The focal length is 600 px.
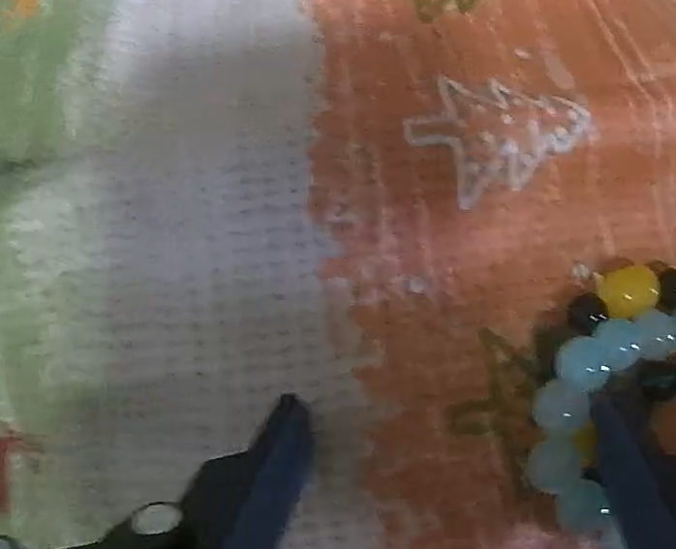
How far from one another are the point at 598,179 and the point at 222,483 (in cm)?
10.5

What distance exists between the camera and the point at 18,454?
130mm

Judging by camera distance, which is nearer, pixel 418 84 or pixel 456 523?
pixel 456 523

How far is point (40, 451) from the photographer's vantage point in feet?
0.42

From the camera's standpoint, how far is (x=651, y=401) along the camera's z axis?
0.12m

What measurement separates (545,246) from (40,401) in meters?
0.13

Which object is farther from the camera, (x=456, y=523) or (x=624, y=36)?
(x=624, y=36)

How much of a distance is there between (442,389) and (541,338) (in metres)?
0.03

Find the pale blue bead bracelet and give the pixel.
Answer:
(595,348)

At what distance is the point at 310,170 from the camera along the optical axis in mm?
131

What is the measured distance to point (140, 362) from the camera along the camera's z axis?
0.431 ft

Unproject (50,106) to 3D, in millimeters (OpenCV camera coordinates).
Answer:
(-88, -48, 158)

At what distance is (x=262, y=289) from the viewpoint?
13.3 centimetres

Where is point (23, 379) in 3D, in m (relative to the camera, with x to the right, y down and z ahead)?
(-0.081, 0.026, 0.134)

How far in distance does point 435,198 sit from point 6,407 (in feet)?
0.39

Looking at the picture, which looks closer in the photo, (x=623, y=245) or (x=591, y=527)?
(x=591, y=527)

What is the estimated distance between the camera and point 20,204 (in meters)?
0.14

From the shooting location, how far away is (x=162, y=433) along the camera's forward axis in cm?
12.7
